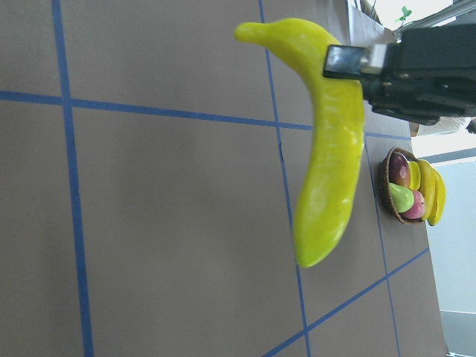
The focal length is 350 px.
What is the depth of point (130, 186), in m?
0.435
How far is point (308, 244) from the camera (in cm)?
26.7
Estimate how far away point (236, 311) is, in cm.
53.5
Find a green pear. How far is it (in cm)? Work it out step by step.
Location: (402, 195)
Edge pixels: (400, 186), (406, 210)
Size in pixels = √((406 - 400)² + (210 - 186)²) = 25 px
Physical size ≈ 6.9 cm
Distance = focal length · physical size / size in pixels = 350 · 6.9 / 25 = 96.6 cm
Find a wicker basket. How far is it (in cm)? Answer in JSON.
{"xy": [382, 178], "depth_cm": 97.1}
